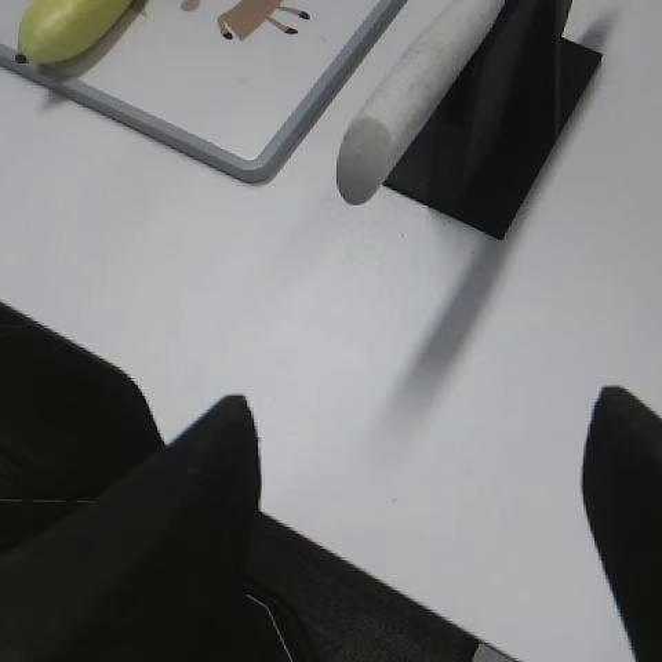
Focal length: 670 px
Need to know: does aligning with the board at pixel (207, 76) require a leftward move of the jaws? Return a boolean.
True

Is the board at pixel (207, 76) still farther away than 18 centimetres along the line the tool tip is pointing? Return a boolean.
True

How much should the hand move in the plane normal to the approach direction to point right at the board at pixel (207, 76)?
12.3 centimetres to the left, then 3.0 centimetres up

